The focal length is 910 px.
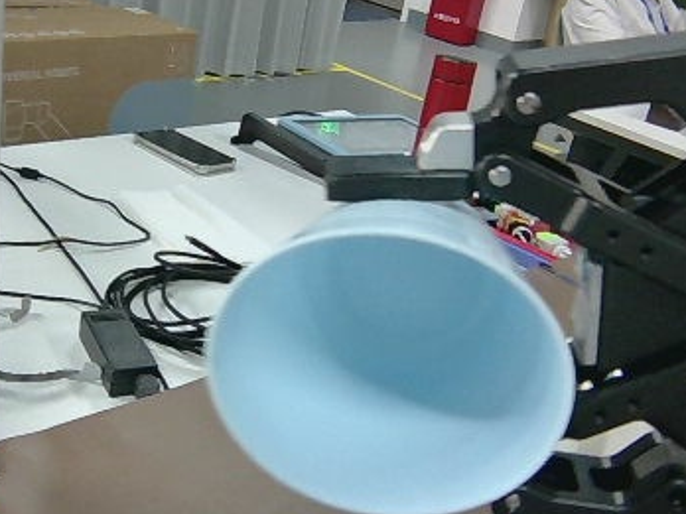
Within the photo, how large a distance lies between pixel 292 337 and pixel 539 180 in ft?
0.283

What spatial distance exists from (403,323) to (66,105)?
115.34 inches

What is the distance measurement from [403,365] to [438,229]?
0.063 meters

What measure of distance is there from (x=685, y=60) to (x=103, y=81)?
3.036 meters

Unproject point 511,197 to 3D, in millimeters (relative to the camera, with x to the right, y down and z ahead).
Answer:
(48, -17, 267)

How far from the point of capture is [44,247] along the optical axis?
1043 millimetres

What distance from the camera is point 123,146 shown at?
138.2cm

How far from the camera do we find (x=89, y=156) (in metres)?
1.322

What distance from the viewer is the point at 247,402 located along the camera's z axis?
0.857ft

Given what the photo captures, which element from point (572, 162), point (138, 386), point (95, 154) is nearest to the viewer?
point (572, 162)

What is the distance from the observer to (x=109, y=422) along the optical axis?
0.660 meters

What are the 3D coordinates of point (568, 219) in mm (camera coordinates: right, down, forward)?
(63, -11, 263)

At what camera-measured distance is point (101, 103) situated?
3.116 m

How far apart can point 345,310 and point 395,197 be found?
4.0 cm

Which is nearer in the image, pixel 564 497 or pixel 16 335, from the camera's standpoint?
pixel 564 497

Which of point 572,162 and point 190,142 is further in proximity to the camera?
point 190,142

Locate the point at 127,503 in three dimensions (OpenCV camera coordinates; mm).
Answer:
(-141, 161, 590)

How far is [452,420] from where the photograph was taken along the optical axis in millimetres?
275

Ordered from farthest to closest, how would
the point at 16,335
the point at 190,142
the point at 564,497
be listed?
the point at 190,142, the point at 16,335, the point at 564,497

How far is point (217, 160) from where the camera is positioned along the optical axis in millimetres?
1384

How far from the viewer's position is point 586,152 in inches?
10.79

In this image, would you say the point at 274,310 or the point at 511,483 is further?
the point at 274,310

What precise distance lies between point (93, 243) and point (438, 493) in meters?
0.887
